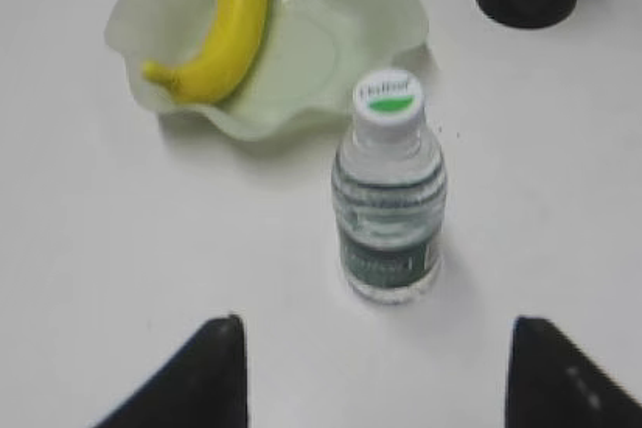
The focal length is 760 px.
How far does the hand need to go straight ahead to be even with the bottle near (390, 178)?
22.3 cm
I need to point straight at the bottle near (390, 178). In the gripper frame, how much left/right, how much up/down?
Right by 1.1 cm and down by 5.4 cm
